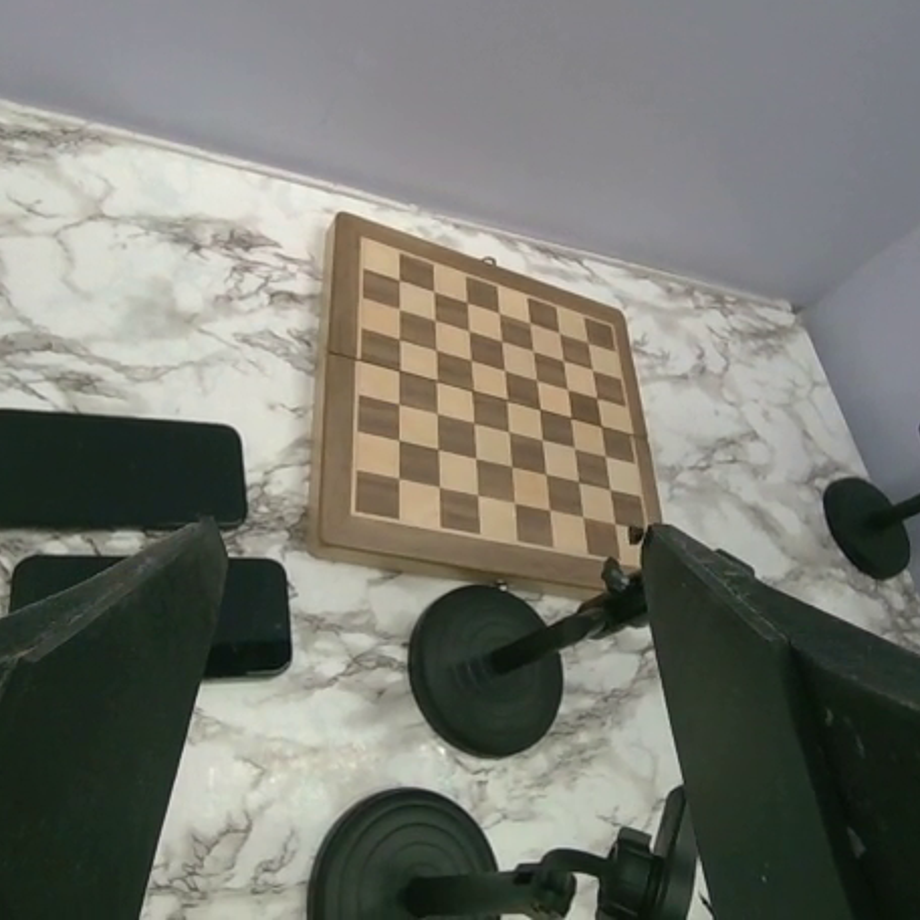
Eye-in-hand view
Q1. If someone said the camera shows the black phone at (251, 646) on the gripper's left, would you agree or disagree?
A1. agree

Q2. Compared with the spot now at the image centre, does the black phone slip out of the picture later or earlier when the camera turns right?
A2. earlier

